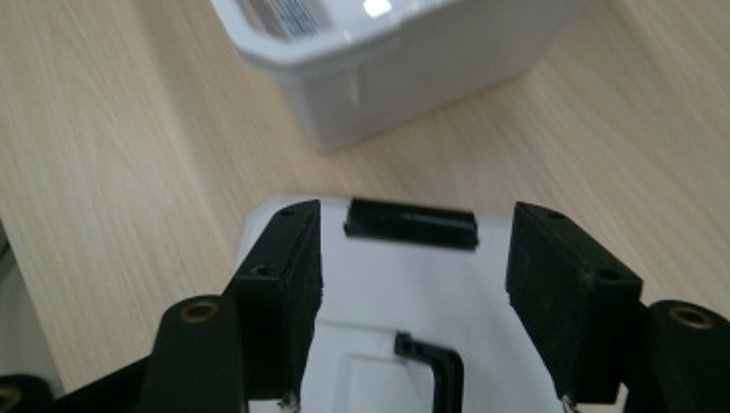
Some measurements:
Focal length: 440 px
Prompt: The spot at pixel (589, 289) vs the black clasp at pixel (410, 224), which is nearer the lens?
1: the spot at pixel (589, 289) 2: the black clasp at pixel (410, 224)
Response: 1: the spot at pixel (589, 289)

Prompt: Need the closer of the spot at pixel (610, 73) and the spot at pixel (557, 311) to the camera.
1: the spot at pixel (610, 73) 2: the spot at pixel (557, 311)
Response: 2: the spot at pixel (557, 311)

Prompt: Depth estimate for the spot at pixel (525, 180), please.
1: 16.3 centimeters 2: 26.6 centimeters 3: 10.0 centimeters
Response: 2: 26.6 centimeters

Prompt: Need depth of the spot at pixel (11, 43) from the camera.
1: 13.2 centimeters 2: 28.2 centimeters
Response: 2: 28.2 centimeters

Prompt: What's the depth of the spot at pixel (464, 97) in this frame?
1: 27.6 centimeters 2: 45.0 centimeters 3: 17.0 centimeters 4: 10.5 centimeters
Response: 1: 27.6 centimeters

